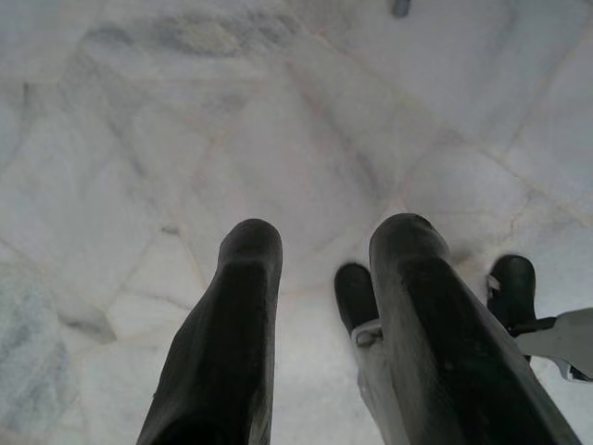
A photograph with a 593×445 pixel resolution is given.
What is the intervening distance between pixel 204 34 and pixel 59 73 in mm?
271

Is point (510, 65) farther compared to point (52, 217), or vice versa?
point (52, 217)

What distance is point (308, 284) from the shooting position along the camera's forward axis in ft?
2.05

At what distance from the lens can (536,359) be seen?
1.980 feet

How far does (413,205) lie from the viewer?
0.61 m

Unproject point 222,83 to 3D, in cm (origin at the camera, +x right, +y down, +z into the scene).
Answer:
(-13.0, -23.5, 62.8)

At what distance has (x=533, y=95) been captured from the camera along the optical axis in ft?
1.93

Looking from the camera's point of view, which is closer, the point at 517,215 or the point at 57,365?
the point at 517,215

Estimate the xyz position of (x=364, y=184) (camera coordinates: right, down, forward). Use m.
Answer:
(0.107, -0.061, 0.613)

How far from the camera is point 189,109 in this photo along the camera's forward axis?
634 mm

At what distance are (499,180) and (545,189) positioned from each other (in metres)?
0.07

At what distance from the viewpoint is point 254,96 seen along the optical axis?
0.62m

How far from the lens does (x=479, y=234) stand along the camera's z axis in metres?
0.60

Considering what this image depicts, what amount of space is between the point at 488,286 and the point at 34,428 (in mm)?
843

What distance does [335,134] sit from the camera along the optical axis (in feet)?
2.01

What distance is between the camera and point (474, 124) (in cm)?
59.7

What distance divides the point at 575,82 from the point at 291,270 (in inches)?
21.48

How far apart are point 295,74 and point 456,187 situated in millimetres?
324

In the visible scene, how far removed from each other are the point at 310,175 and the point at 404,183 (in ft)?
0.50

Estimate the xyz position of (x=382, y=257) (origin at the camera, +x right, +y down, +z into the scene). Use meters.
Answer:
(0.020, 0.008, 0.090)
